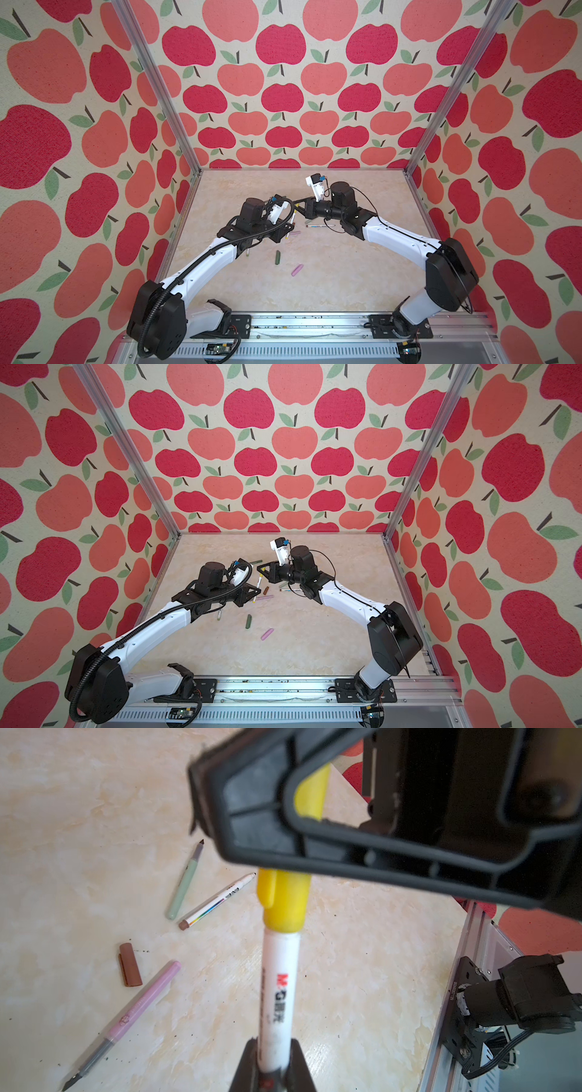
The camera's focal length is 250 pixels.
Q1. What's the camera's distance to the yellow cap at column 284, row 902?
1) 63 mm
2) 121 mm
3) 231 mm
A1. 1)

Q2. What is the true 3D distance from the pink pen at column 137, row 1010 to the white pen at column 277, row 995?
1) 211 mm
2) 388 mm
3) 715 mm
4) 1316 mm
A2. 1)

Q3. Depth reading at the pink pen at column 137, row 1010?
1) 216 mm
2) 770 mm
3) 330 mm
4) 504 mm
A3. 1)

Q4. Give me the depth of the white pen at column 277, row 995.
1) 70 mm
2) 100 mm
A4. 1)

